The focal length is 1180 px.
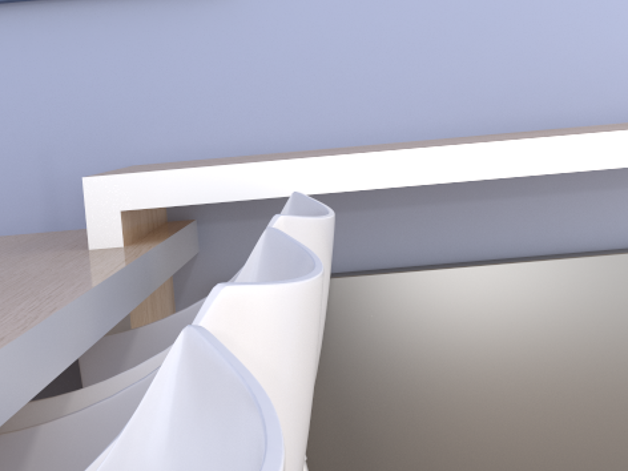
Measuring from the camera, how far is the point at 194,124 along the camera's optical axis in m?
2.42

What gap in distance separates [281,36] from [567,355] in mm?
863

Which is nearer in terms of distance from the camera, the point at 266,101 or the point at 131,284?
the point at 131,284

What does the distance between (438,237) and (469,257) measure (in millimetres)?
75

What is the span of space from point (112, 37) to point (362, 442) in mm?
966

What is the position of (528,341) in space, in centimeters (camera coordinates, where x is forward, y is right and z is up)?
(236, 43, -21)

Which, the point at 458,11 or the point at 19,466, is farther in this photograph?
the point at 458,11

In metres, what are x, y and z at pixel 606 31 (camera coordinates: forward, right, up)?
(2.37, 0.60, 0.42)

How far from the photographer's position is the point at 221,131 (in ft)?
7.95

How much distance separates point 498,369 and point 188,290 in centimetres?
65

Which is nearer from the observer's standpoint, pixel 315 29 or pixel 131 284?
pixel 131 284

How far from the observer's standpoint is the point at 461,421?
2.39m

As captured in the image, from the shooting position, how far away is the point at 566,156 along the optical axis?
1945 millimetres

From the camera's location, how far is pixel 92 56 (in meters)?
2.42

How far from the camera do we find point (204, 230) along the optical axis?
2445 mm

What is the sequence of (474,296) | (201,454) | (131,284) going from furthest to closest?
1. (474,296)
2. (131,284)
3. (201,454)

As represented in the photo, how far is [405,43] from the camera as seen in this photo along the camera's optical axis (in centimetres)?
239

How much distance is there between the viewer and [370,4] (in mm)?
2385

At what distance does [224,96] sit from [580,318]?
2.78ft

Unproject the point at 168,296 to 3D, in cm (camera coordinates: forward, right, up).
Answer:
(239, -29, -12)

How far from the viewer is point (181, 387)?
69cm

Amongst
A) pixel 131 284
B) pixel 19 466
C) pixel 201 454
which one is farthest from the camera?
pixel 131 284

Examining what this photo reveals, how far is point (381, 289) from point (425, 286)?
0.09 metres
